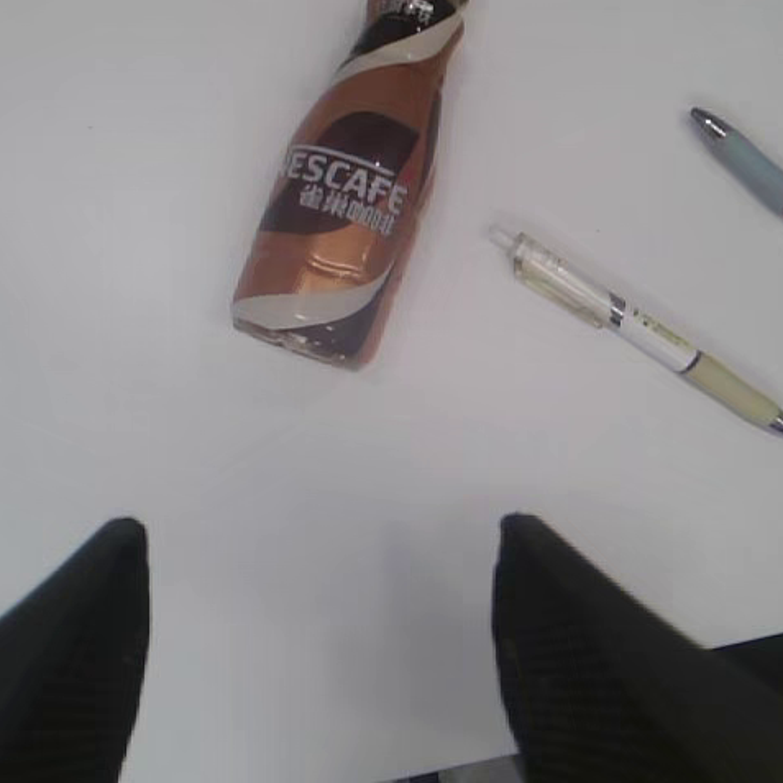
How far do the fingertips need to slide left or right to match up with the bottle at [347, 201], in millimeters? Taken left-right from the claw, the bottle at [347, 201] is located 11 mm right.
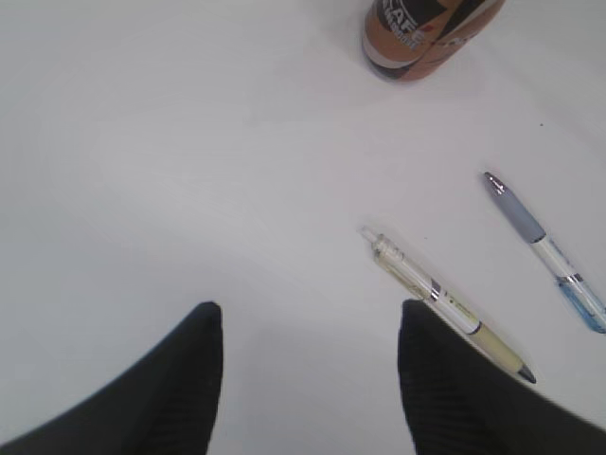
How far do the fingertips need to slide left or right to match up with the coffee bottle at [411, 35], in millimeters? Taken left-right from the claw, the coffee bottle at [411, 35] is located 54 mm right.
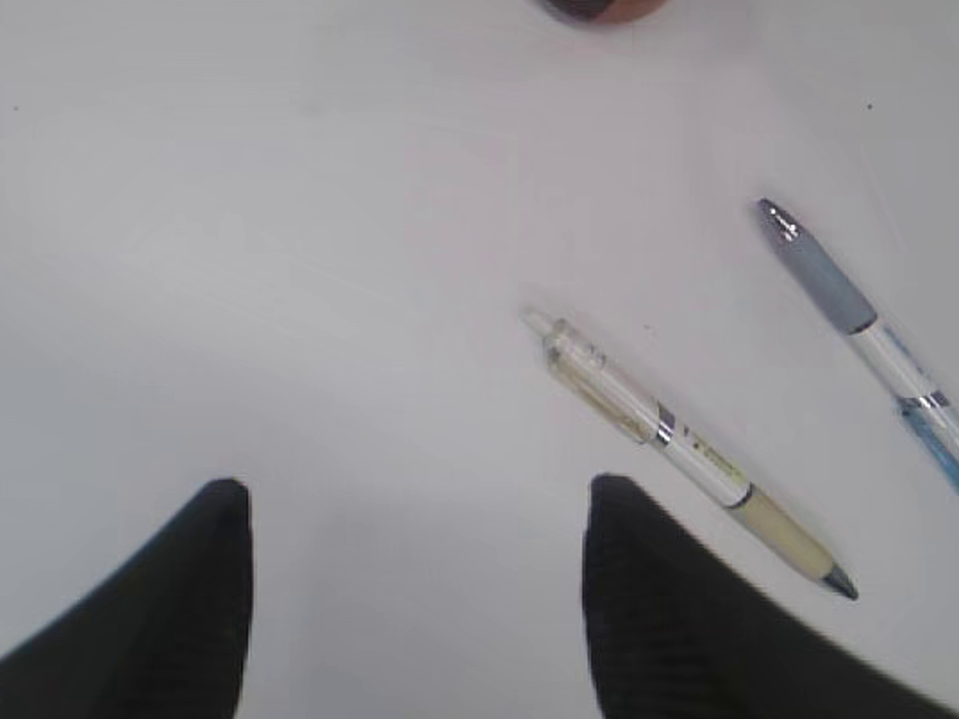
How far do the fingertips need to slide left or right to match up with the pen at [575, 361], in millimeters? Taken left-right from the claw, the pen at [575, 361] is located 52 mm right.
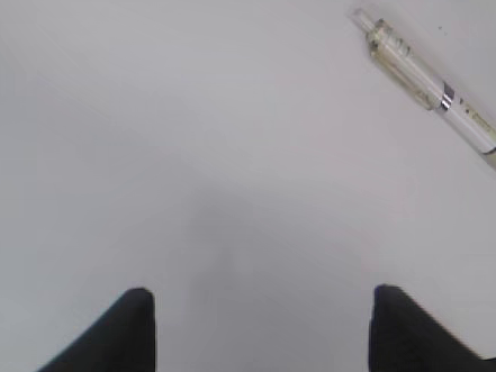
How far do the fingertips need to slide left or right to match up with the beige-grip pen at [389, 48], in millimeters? Taken left-right from the claw, the beige-grip pen at [389, 48] is located 60 mm right.
